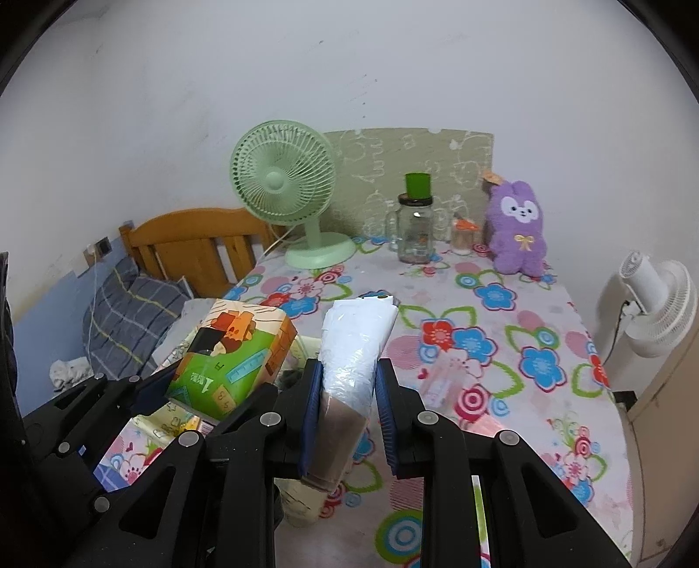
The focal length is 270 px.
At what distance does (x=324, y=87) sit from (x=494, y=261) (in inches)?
22.14

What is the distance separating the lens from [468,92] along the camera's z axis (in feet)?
1.373

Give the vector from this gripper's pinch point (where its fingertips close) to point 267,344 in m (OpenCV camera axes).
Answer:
(-0.042, -0.013, 0.004)

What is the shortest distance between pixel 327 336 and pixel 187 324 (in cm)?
65.3

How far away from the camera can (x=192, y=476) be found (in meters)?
0.051

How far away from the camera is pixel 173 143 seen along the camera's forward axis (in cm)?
66.9

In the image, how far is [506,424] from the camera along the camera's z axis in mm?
240

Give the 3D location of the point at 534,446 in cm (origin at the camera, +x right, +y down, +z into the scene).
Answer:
(20.4, 16.1, 20.8)

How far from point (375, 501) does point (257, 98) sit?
2.778 ft

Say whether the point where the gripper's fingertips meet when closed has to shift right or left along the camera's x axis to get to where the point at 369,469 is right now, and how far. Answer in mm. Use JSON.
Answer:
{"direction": "right", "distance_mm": 21}

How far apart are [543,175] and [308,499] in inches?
28.74

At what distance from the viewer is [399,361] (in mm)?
344

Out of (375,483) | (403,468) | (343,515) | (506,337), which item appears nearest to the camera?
(403,468)

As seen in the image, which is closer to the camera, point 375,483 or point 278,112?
point 375,483

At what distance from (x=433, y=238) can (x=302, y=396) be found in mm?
506

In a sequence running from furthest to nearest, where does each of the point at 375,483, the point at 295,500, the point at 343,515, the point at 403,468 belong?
the point at 375,483, the point at 343,515, the point at 295,500, the point at 403,468

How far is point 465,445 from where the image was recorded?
0.208ft

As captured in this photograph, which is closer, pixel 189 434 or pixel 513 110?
pixel 189 434

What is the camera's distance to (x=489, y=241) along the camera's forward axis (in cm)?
55.5

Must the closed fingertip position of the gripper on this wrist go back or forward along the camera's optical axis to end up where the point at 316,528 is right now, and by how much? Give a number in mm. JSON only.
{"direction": "forward", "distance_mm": 50}

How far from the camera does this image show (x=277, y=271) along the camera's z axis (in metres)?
0.588

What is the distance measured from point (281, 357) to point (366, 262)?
457 millimetres

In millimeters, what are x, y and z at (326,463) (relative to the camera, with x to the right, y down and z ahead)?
(-9, 68, 97)

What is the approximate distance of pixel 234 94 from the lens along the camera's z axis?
21.27 inches

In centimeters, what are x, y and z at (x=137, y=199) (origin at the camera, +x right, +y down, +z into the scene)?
(-92.3, -43.8, 85.6)

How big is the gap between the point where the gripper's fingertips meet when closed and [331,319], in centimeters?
2.8

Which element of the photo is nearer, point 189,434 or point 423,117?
point 189,434
